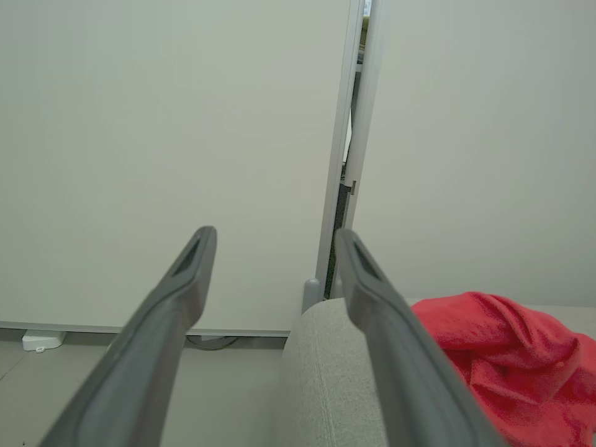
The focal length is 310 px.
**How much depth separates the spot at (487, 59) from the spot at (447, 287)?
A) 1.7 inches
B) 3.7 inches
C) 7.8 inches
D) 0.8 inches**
C) 7.8 inches

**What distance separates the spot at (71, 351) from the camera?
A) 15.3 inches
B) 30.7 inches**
B) 30.7 inches

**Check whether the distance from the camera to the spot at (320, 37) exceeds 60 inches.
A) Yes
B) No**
B) No

